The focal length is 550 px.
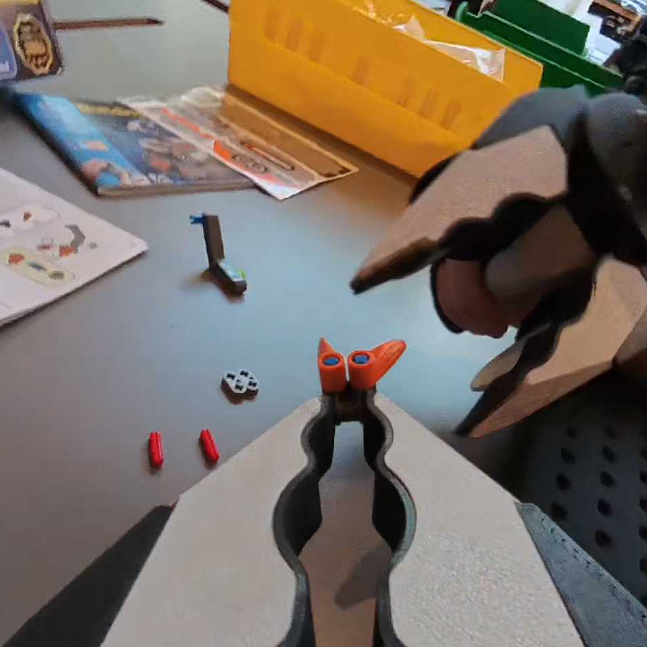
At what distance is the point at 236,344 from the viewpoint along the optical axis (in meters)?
0.30

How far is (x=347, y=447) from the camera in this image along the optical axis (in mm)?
261

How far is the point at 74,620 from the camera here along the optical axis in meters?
0.07

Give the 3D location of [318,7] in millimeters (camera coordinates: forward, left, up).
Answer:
(561, 1, 259)

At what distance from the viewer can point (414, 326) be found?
0.37 m

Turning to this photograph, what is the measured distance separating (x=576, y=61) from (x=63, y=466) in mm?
1023

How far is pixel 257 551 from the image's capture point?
80 mm

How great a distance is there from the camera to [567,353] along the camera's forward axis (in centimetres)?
18.0

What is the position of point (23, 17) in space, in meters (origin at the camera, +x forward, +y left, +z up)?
(0.421, 0.190, 0.183)

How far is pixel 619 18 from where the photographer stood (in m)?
3.35

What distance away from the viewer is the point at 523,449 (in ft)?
0.89

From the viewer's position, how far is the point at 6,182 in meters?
0.35

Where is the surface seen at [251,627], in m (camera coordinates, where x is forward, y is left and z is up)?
(0.067, 0.010, -0.041)
